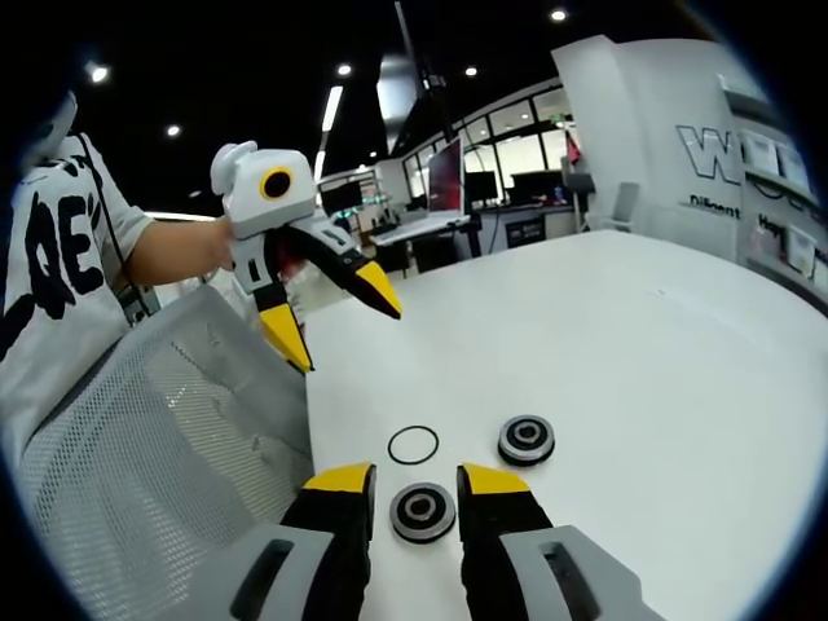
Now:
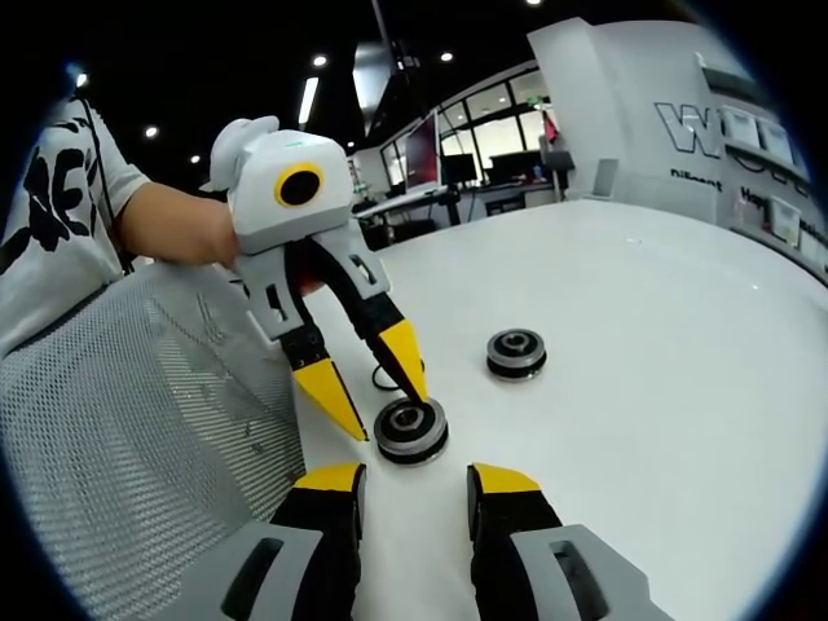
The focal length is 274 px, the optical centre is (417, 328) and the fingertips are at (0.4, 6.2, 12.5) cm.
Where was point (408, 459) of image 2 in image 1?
[419, 541]
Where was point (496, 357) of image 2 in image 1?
[507, 449]
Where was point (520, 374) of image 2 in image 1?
[529, 464]
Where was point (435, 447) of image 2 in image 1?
[444, 532]
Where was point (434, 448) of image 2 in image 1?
[442, 533]
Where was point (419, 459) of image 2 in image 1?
[429, 541]
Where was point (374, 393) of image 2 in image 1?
[391, 468]
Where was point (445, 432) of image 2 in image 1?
[453, 519]
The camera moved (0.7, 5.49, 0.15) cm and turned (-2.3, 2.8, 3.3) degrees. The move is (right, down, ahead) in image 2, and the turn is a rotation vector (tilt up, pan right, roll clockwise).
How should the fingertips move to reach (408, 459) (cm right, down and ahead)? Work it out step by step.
Same point in image 1: (419, 541)
Lens distortion: too large to triangulate
Depth by eye ≈ 13.6 cm
Right of the camera ≈ -0.5 cm
Down from the camera ≈ 7.1 cm
From the fingertips = (right, down, depth) - fingertips = (-0.5, 7.1, 13.6) - (0.4, 6.2, 12.5) = (-0.9, 0.9, 1.1) cm
Between the fingers? maybe
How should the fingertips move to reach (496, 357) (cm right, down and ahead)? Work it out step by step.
Same point in image 1: (507, 449)
Lens distortion: too large to triangulate
Depth by eye ≈ 17.9 cm
Right of the camera = (x - centre x) * depth / focal length = (496 - 417) * 17.9 / 274 = 5.2 cm
Down from the camera = (y - centre y) * depth / focal length = (357 - 328) * 17.9 / 274 = 1.9 cm
From the fingertips = (right, down, depth) - fingertips = (5.2, 1.9, 17.9) - (0.4, 6.2, 12.5) = (4.8, -4.3, 5.4) cm
Between the fingers? no
